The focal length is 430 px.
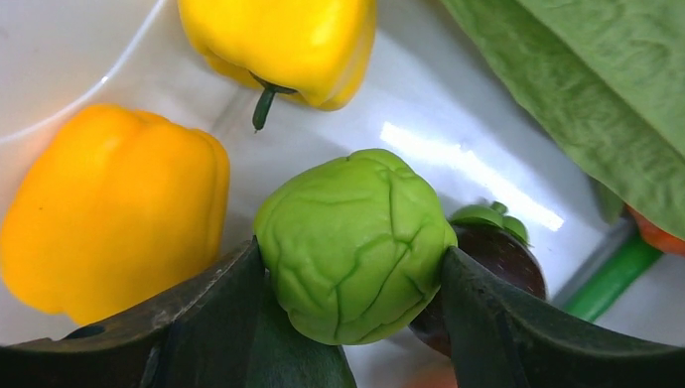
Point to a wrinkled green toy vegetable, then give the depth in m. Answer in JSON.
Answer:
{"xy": [354, 241], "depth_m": 0.124}

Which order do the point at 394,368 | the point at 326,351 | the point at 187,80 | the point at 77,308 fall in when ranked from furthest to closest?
the point at 394,368, the point at 187,80, the point at 326,351, the point at 77,308

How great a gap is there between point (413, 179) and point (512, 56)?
0.06m

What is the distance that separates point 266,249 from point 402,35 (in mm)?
128

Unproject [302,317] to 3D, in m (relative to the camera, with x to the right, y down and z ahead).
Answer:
(-0.012, 0.038, 0.133)

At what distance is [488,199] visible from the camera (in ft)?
0.71

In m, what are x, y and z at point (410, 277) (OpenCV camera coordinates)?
(0.021, 0.025, 0.129)

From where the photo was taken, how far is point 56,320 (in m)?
0.18

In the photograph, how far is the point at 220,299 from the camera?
104mm

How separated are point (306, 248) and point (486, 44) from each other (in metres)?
0.10

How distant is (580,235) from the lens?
0.722ft

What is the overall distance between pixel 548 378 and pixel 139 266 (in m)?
0.14

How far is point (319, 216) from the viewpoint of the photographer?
129mm

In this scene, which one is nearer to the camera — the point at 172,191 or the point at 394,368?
the point at 172,191

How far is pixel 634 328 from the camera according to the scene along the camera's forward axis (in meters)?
0.21

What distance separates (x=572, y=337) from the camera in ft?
0.23

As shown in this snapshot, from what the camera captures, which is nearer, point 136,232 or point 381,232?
point 381,232

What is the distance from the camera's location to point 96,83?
0.538ft
